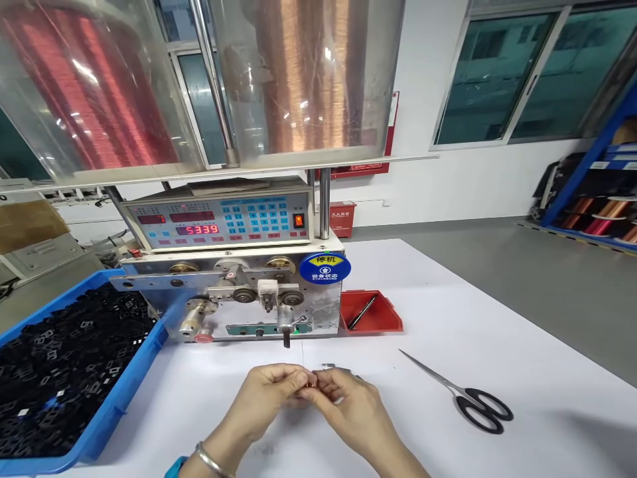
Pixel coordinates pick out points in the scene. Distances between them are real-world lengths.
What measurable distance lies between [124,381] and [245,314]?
0.238m

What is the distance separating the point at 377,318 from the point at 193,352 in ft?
1.432

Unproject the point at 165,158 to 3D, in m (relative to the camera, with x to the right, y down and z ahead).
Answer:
(-0.259, -0.184, 0.312)

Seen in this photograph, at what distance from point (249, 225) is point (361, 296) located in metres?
0.398

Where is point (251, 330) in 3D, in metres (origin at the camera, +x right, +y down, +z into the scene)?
(-0.138, 0.252, 0.409)

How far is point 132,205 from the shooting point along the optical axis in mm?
249

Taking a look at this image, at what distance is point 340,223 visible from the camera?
248.3 cm

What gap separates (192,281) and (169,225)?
0.118 meters

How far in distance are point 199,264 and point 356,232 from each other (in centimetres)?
244.9

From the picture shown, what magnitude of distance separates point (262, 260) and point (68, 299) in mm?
725

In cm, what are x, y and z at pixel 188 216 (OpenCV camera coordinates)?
(-26.2, -6.2, 37.9)

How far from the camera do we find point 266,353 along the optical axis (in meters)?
0.438

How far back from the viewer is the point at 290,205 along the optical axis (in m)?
0.290

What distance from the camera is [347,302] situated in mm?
549

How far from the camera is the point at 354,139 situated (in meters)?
0.319

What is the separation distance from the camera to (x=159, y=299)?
0.482 metres

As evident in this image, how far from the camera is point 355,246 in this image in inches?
36.27

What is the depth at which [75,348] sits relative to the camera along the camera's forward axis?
35.6cm
